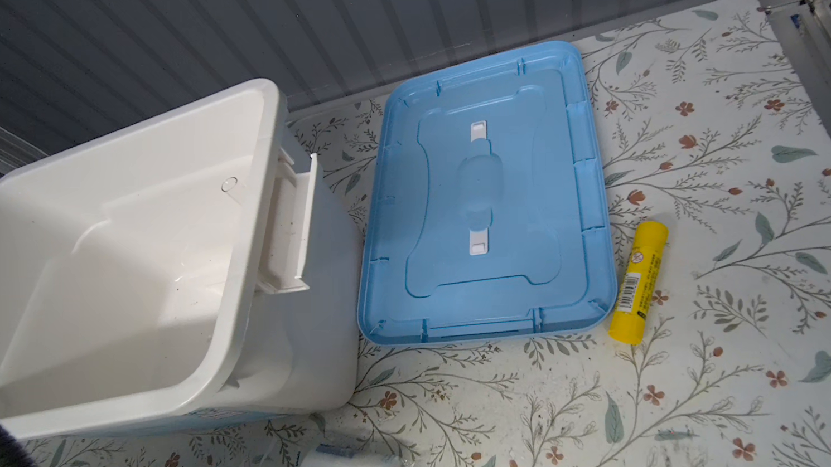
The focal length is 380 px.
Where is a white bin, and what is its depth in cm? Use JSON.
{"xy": [158, 259], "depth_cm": 46.0}
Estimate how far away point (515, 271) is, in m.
0.353
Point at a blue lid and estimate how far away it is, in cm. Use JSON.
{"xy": [489, 254], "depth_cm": 36.8}
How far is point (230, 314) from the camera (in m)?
0.206
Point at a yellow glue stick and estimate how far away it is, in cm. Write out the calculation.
Position in the image: (645, 257)
Edges: (623, 342), (654, 221)
Size in the image = √((654 - 623)² + (342 - 221)²) = 125 px
True size ≈ 10.0 cm
Depth = focal length × true size / size in the image = 380 × 10.0 / 125 = 30.4 cm
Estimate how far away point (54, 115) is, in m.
0.602
